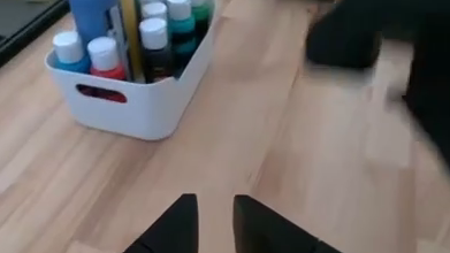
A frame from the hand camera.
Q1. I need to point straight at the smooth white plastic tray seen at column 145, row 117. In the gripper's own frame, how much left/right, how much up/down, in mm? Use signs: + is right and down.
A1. (-49, 44)

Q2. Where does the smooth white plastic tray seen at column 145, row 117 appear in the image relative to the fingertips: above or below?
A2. above

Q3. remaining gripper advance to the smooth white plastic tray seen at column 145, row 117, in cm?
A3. 27.2

